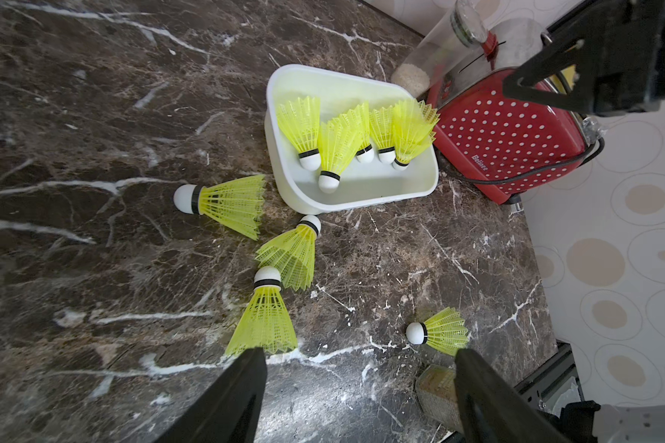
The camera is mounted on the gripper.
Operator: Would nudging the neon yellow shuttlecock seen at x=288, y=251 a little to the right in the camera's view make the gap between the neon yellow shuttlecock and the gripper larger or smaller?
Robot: smaller
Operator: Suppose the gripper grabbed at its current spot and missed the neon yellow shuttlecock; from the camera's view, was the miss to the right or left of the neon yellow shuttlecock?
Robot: right
